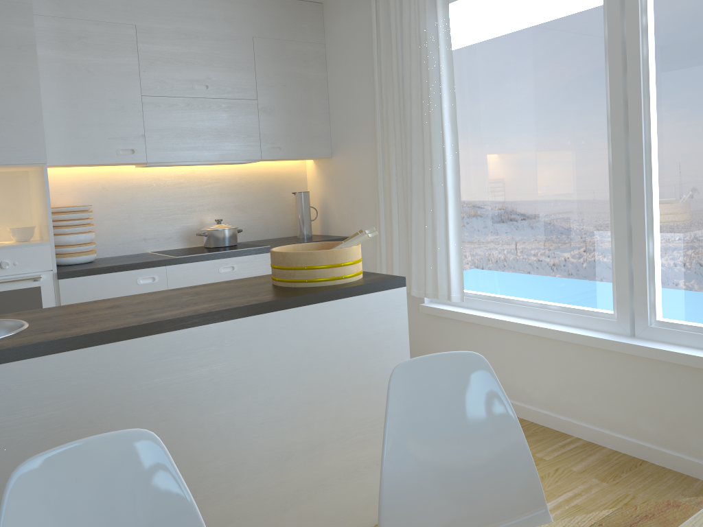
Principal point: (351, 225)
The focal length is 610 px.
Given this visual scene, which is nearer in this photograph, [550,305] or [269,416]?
[269,416]

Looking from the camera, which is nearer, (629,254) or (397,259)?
(629,254)

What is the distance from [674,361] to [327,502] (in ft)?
5.12

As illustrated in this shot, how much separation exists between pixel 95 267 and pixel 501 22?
2673 mm

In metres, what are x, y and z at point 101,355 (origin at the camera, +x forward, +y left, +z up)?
(1.77, 0.73, -0.38)

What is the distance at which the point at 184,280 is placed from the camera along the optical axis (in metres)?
3.76

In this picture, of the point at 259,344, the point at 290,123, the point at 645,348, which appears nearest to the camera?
the point at 259,344

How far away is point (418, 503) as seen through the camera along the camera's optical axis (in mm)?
1419

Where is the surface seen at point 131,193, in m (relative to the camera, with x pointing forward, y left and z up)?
(4.15, 1.50, 0.22)

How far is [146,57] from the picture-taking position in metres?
3.80

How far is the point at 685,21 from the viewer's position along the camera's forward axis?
255 cm

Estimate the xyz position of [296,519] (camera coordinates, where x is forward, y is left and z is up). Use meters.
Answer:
(2.17, 0.20, -1.05)

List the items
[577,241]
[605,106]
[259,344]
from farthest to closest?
[577,241] → [605,106] → [259,344]

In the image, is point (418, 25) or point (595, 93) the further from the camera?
point (418, 25)

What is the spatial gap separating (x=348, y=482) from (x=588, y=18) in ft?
7.73

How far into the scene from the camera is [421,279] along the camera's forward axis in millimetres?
3724

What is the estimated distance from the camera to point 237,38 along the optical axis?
4.16m

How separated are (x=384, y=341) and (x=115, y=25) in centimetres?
263

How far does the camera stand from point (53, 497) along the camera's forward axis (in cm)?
106

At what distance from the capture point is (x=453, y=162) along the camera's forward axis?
354 centimetres

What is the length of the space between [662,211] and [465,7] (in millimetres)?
1633

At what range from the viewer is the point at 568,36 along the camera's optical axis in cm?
301

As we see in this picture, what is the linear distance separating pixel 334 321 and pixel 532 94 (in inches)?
68.9
